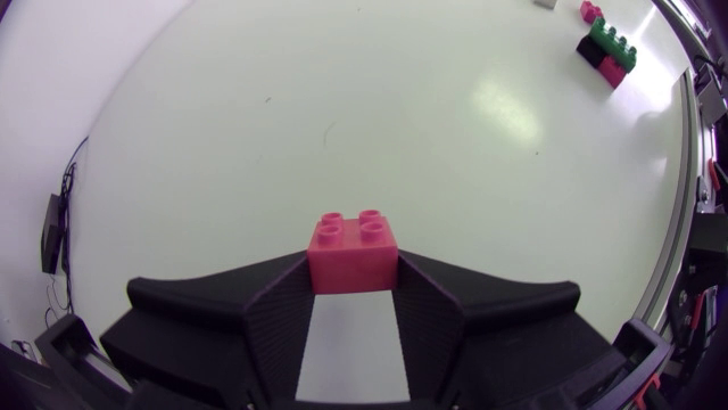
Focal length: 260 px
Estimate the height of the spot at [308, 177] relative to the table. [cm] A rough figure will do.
0 centimetres

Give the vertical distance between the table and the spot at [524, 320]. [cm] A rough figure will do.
12 centimetres

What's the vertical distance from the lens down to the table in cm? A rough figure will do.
18 centimetres

